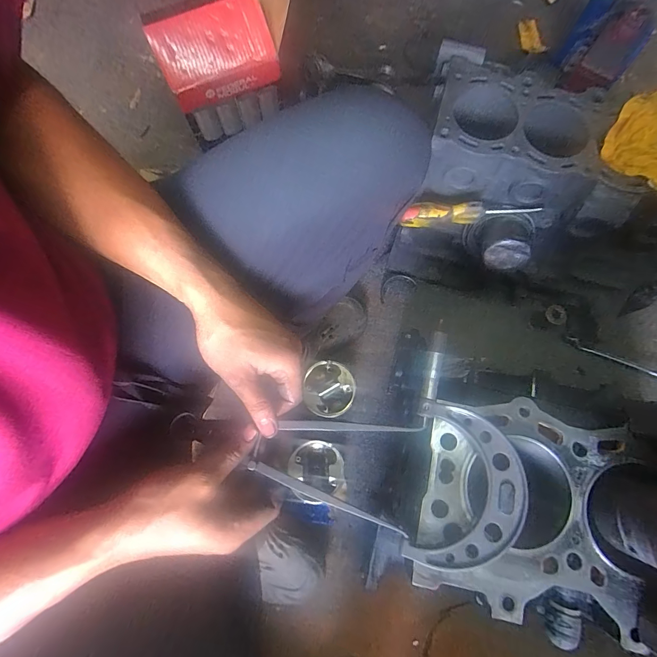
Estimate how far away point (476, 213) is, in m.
0.510
